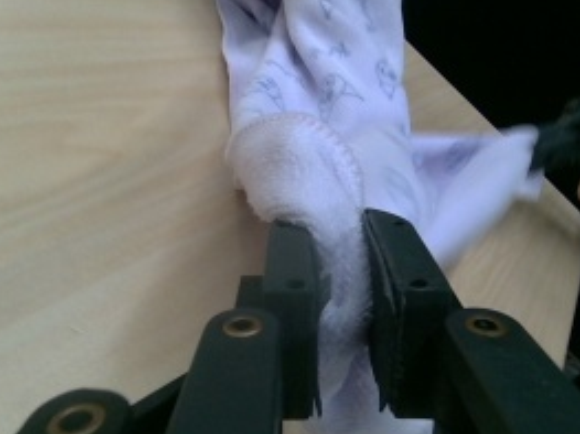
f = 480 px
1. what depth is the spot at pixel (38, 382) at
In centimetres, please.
14.1 cm.
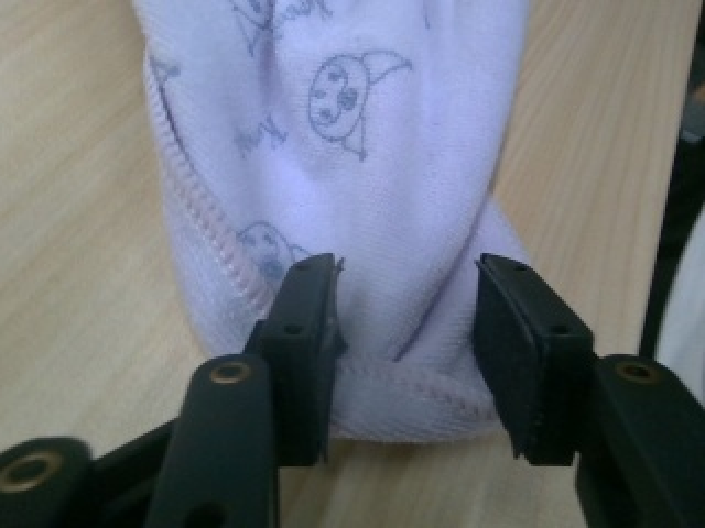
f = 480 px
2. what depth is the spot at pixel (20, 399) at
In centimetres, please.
9.7 cm.
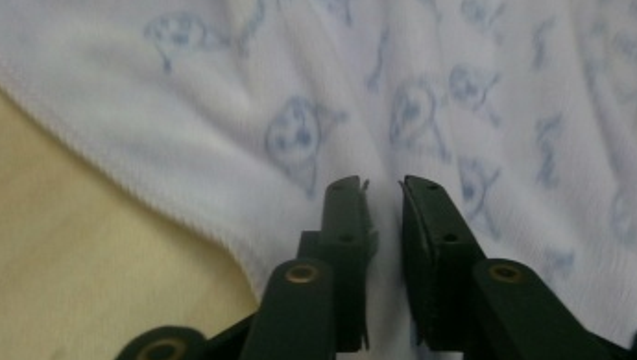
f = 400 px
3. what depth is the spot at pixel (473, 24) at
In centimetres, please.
17.8 cm.
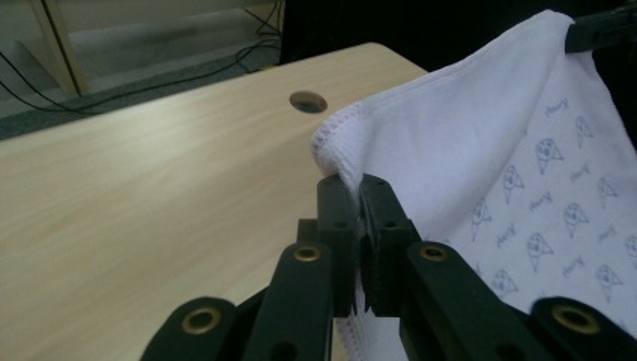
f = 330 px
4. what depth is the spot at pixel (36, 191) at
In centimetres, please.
25.8 cm.
